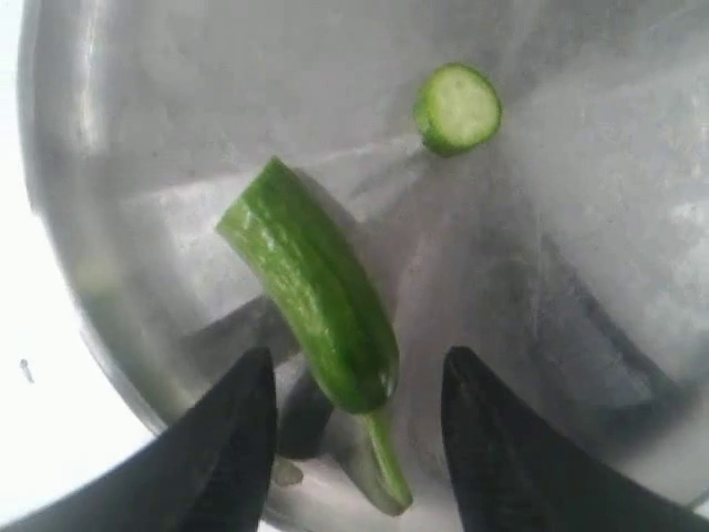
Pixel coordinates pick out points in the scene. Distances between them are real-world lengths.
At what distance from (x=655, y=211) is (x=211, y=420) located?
0.162m

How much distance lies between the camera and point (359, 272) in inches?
5.76

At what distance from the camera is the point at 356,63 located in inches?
6.81

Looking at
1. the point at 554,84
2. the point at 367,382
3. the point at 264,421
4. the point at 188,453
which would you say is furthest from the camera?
the point at 554,84

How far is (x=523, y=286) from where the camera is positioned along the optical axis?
0.175 m

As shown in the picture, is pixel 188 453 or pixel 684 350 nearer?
pixel 188 453

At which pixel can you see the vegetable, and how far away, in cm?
(316,294), 13.6 cm

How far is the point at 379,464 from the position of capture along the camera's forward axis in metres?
0.158

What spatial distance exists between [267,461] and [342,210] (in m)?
0.081

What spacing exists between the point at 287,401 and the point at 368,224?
5.8 centimetres

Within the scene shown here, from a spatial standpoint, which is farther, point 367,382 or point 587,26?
point 587,26

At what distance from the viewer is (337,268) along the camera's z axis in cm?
14.0

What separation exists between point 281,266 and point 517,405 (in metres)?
0.069

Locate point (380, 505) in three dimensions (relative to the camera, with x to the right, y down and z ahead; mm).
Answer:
(8, 76, 157)

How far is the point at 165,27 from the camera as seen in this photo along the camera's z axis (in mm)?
164

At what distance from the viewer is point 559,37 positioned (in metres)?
0.185

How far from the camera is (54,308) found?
0.499 ft

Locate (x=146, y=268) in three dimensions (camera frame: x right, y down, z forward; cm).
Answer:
(-5.9, 0.8, 15.6)
